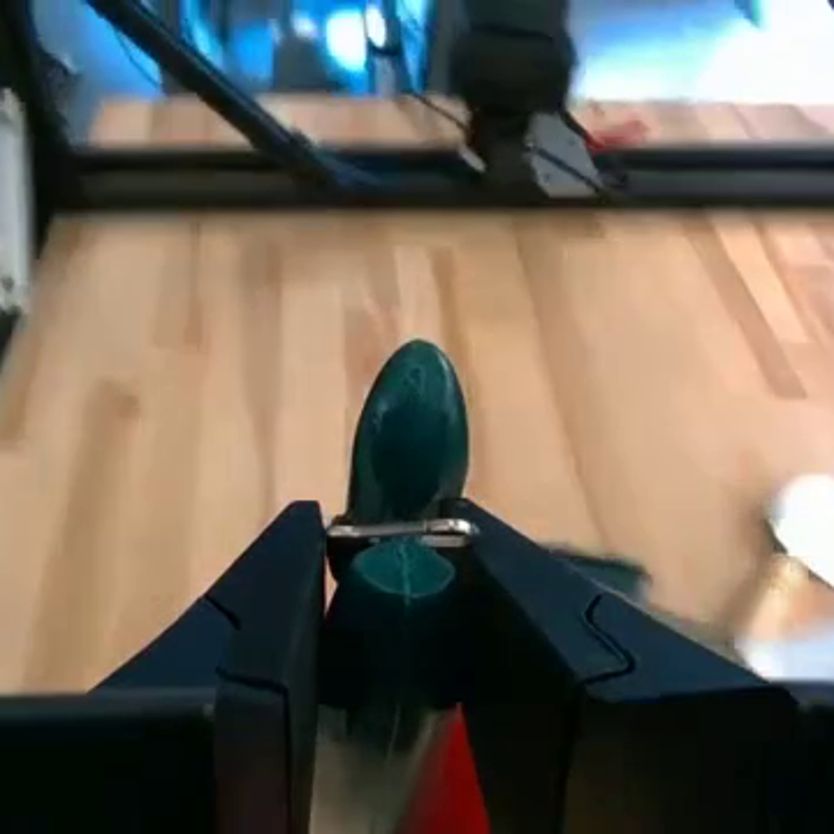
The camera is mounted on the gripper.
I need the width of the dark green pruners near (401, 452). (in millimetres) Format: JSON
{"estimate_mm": 15}
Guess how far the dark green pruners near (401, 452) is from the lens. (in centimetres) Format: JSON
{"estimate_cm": 9.9}
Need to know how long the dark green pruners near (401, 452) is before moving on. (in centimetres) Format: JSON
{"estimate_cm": 2.4}
